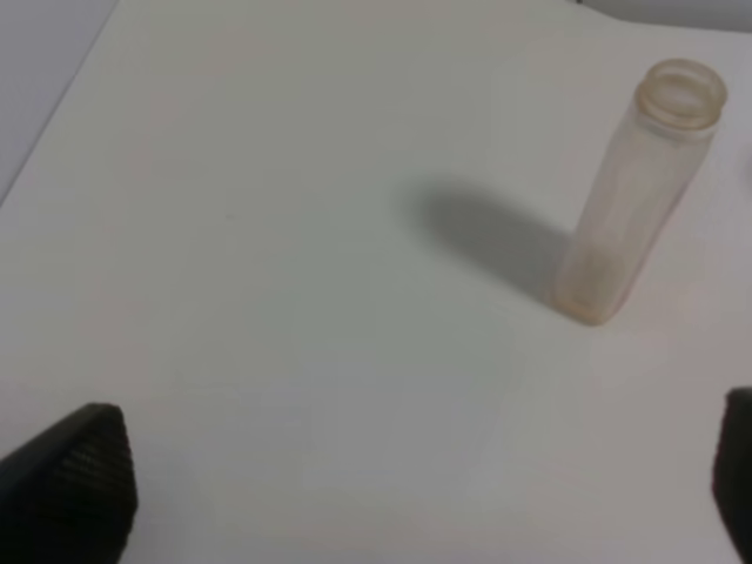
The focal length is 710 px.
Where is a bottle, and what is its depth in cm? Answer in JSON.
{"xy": [659, 146], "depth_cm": 29.8}
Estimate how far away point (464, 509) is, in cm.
30.6
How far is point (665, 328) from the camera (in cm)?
37.4
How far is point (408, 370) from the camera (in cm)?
35.2
